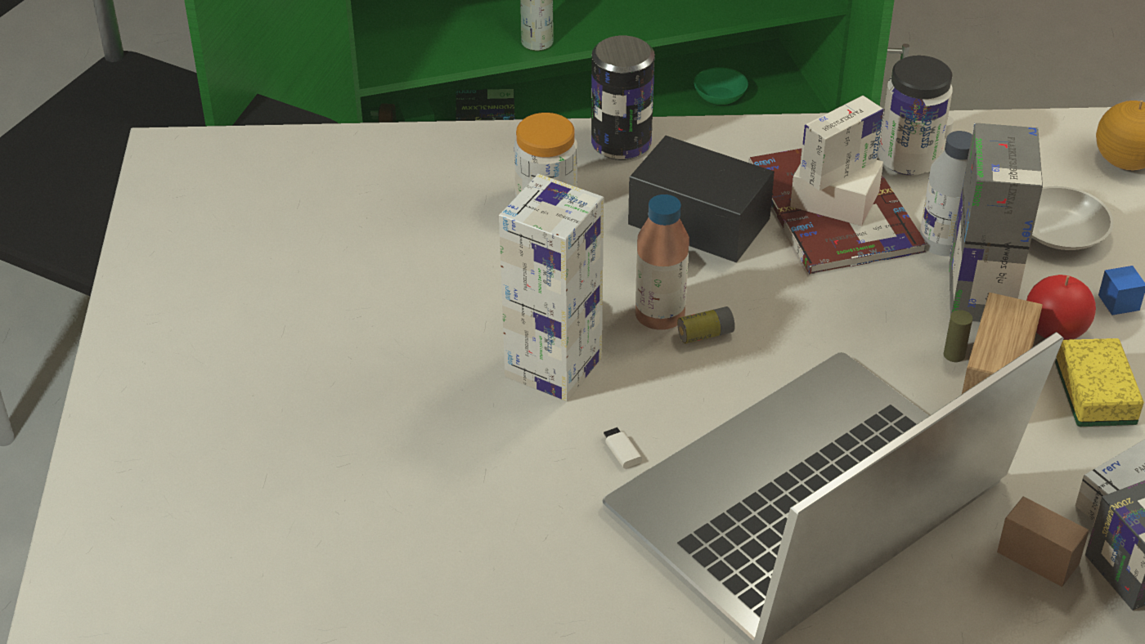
Question: camera to the cylinder near (958, 336) distance pls
A) 1.7 m B) 7.0 m C) 3.5 m D) 0.8 m
Answer: A)

Question: Tell me how far it is between the jar near (545, 149) and the cylinder near (958, 336).
A) 2.0 m B) 4.2 m C) 0.4 m D) 0.9 m
Answer: C)

Question: Could you estimate how far the block near (1122, 290) is from the camera?
A) 1.8 m B) 1.2 m
Answer: A)

Question: which one is more distant point (1127, 624) or the bowl near (1070, 219)
A) point (1127, 624) B) the bowl near (1070, 219)
Answer: B)

